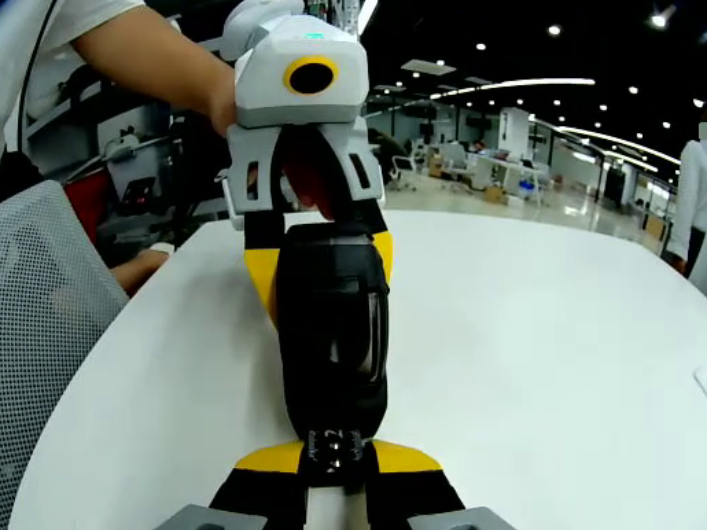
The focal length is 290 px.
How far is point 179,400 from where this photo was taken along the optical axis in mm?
137

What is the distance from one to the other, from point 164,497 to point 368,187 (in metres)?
0.21

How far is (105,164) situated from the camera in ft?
3.06

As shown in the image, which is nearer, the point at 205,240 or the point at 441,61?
the point at 205,240

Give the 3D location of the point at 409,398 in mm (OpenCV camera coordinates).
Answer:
(32, 74, 148)

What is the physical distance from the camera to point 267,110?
5.55 inches

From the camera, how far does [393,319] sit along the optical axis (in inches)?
8.67

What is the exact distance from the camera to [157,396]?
13.7 cm

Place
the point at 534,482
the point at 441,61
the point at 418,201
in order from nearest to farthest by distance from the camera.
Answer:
1. the point at 534,482
2. the point at 418,201
3. the point at 441,61

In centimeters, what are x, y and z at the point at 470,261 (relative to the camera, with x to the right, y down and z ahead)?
(13.6, -0.6, 32.1)

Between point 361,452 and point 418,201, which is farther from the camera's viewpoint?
point 418,201

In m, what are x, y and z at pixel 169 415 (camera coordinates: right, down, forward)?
(-0.106, 0.084, 0.126)

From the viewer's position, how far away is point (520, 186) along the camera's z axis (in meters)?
3.94

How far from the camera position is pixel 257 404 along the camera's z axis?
0.14 m

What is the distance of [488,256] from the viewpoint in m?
0.34

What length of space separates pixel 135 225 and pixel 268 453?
4.765 feet

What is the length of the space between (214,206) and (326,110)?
0.97m

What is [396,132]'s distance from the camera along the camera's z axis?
5.29 m

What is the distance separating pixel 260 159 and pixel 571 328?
0.915 ft

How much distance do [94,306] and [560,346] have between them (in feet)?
1.37

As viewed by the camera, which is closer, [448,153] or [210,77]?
[210,77]

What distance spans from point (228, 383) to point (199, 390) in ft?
0.06

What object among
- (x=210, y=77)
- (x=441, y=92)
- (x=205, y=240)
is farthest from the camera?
(x=441, y=92)
